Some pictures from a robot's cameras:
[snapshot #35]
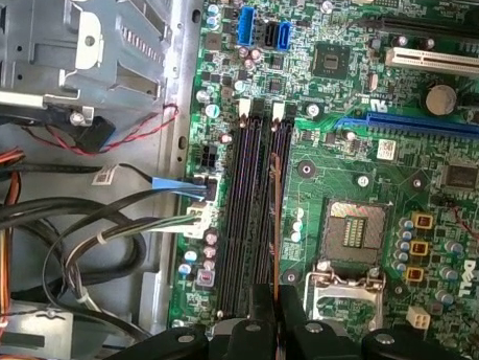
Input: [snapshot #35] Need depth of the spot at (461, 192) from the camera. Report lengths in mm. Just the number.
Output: 278
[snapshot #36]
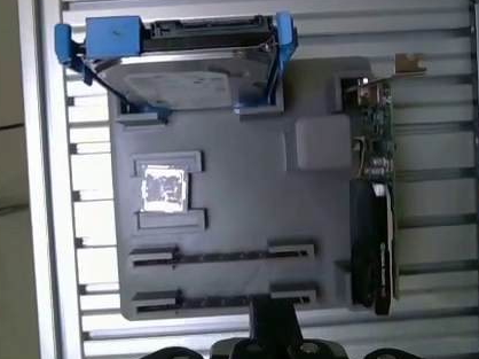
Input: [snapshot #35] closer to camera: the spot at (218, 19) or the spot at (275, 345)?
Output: spot at (275, 345)
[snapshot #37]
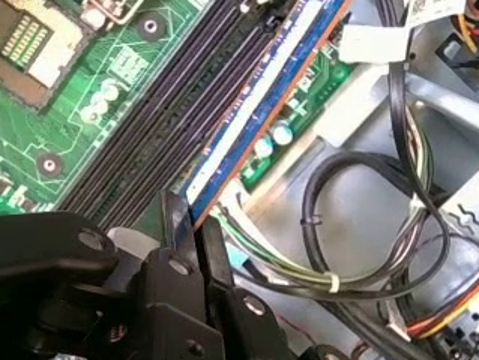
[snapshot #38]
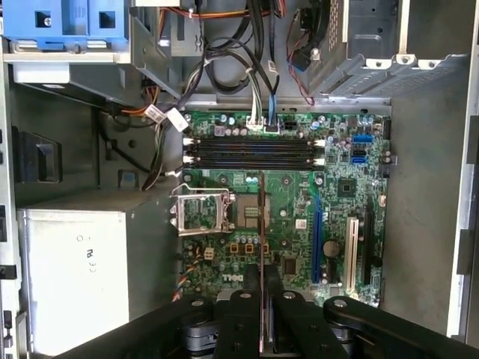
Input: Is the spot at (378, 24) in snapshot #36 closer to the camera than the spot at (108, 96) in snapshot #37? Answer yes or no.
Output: no
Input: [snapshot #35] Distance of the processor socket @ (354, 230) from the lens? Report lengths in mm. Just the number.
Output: 281
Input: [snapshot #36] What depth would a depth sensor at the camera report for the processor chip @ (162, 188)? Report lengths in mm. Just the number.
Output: 359
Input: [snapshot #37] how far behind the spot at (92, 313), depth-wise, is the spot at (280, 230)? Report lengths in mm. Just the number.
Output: 202
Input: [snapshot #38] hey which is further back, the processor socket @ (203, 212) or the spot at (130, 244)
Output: processor socket @ (203, 212)
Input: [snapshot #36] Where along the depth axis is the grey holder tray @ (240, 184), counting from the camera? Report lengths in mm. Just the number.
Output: 370
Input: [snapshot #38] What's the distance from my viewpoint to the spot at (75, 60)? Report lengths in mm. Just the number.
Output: 200
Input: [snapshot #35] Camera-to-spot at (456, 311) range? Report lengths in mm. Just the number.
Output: 288
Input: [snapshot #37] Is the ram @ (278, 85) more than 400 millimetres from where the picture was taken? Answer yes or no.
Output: no
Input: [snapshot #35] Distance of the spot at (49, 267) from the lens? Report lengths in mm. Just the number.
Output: 277
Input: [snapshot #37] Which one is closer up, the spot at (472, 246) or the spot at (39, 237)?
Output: spot at (39, 237)
